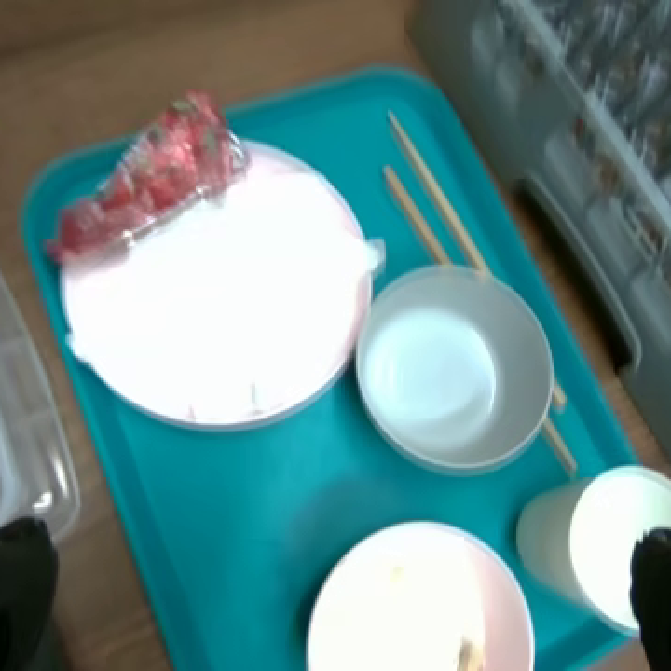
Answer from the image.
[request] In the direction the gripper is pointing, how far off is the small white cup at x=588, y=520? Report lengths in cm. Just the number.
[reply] 16.0
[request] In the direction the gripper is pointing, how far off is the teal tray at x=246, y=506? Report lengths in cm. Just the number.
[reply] 20.6
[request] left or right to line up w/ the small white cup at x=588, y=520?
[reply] right
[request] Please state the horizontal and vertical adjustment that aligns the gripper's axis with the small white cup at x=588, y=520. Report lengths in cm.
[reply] 12.1 right / 14.3 down
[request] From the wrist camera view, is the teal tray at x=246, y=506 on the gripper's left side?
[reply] Yes.
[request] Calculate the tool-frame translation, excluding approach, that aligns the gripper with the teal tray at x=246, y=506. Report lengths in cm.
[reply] 5.9 left / 17.5 down
